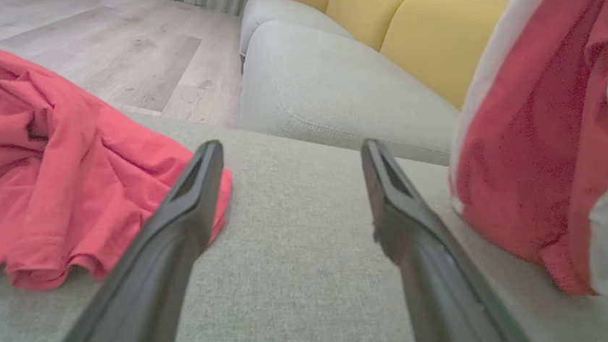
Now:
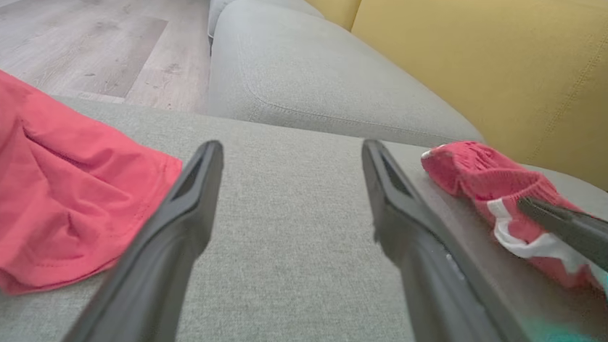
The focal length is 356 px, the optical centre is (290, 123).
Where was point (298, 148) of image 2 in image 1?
[334, 164]
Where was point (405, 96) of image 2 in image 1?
[435, 118]
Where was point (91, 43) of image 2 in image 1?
[130, 59]
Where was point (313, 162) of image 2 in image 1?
[349, 177]
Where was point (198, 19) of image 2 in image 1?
[230, 38]
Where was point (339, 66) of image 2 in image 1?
[369, 86]
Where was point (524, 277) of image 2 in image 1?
[554, 296]
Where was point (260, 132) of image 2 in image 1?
[298, 148]
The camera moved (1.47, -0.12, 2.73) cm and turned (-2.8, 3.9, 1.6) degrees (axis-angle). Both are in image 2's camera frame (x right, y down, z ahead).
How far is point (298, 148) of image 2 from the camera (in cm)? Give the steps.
Same point in image 1: (334, 164)
Lens distortion: small
Corrected for the turn = (334, 164) rotated by (2.8, -3.9, -1.6) degrees = (310, 145)
Parallax in x = 310 - 298 = 12 px
Pixels from centre = 310 - 290 = 20 px
Depth = (focal length * move right - pixels from centre * move ahead) / parallax = (356 * 1.47 - 20 * 2.73) / 12 = (523.32 - 54.6) / 12 = 468.72 / 12 = 39.1 cm
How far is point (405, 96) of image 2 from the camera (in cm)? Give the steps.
Same point in image 1: (435, 118)
Lens distortion: small
Corrected for the turn = (435, 118) rotated by (2.8, -3.9, -1.6) degrees = (407, 97)
Parallax in x = 407 - 405 = 2 px, too small to triangulate
Depth by eye ~ 76.9 cm
